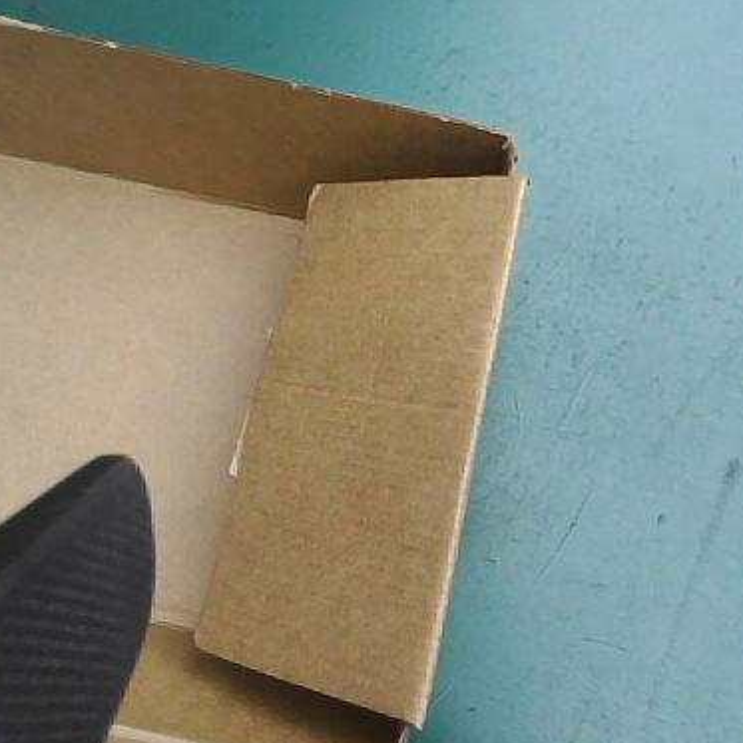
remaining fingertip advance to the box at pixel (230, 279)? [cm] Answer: 29 cm
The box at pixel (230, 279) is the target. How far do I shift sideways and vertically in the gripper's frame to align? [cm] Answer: 10 cm to the left and 8 cm down
